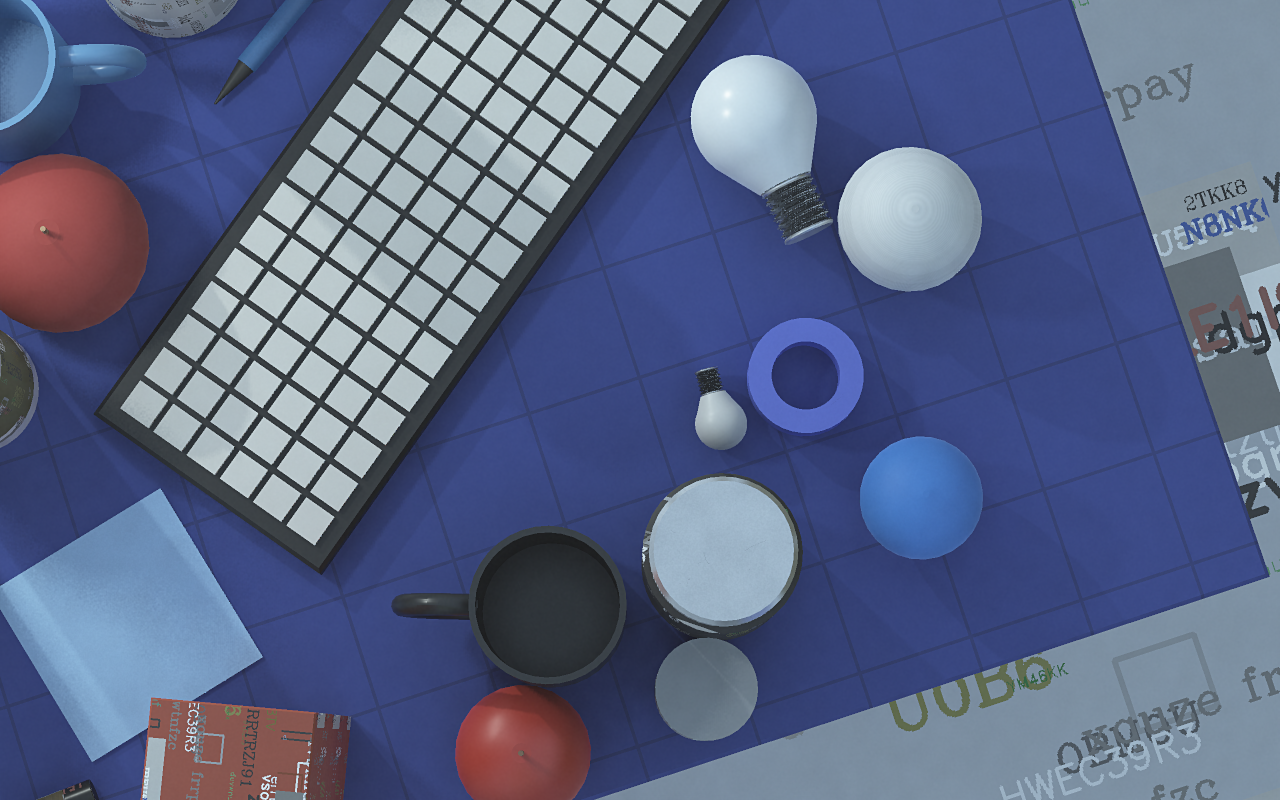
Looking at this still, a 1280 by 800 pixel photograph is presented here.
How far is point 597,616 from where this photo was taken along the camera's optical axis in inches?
68.68

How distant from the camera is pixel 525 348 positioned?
1760 millimetres

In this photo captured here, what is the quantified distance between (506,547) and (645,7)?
273mm

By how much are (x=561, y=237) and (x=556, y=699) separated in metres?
0.221

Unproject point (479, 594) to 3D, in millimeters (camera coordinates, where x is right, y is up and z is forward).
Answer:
(-73, -88, 1692)

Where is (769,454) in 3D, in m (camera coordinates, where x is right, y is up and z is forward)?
(0.061, -0.026, 1.756)

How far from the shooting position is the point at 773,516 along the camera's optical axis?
1.618 m

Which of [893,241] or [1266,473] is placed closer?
[893,241]

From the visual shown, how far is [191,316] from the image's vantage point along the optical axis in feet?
5.721

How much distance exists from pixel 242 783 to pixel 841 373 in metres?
0.367

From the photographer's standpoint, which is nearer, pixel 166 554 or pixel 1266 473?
pixel 166 554

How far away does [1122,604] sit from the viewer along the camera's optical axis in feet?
5.741

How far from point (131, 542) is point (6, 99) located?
8.59 inches

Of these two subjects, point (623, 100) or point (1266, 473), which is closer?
point (623, 100)

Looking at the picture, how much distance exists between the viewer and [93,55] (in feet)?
5.583

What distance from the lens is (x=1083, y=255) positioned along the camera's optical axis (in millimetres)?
1765

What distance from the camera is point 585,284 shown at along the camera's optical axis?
176.3 centimetres

